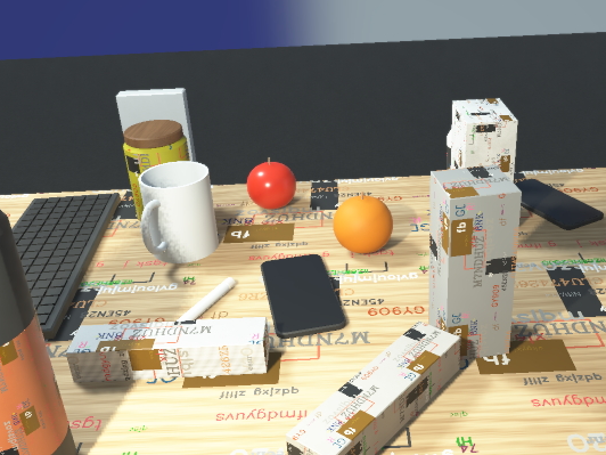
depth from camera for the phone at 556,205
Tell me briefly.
About 97.7 centimeters from the camera.
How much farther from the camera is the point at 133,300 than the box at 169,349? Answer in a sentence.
The point at 133,300 sits 15.1 centimeters further back.
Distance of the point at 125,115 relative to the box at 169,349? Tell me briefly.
Estimated: 185.1 centimeters.
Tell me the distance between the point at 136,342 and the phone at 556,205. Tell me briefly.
About 60.1 centimeters.
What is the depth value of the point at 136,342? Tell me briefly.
Somewhere near 71.6 centimeters.
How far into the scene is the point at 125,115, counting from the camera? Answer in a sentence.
I'd say 242.8 centimeters.
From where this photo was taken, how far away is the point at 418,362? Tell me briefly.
65.0 centimeters from the camera.
